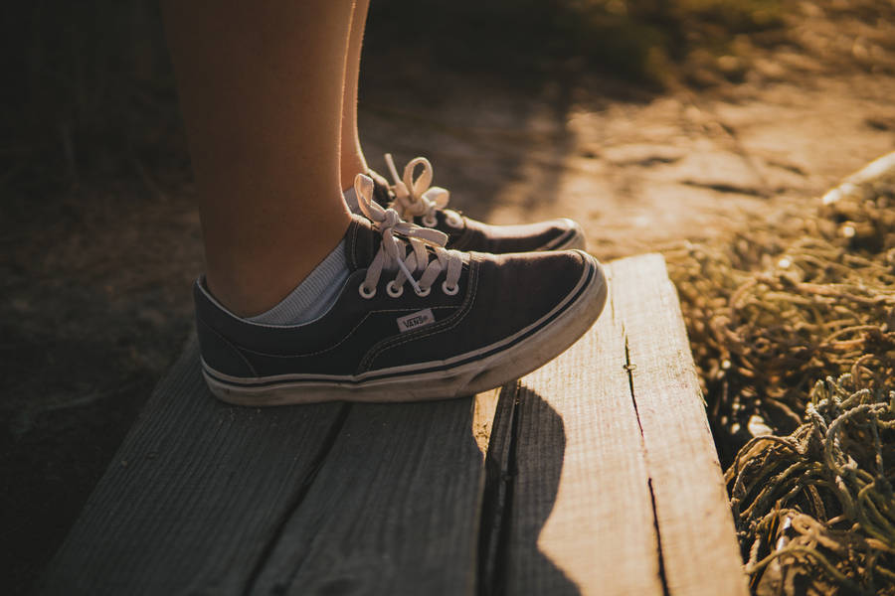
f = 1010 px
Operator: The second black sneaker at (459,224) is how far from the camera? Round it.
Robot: 29 inches
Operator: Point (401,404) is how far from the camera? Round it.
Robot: 25 inches
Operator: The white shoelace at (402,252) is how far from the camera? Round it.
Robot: 25 inches
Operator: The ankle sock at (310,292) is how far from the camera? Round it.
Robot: 25 inches
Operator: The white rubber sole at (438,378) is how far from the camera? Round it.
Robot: 25 inches
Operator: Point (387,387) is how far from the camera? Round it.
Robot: 25 inches
